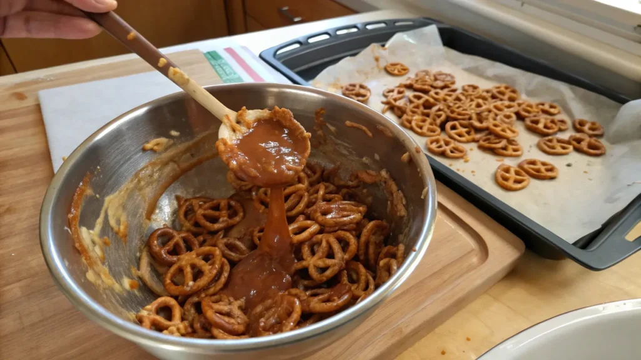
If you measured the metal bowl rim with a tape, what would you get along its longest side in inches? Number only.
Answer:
8.6
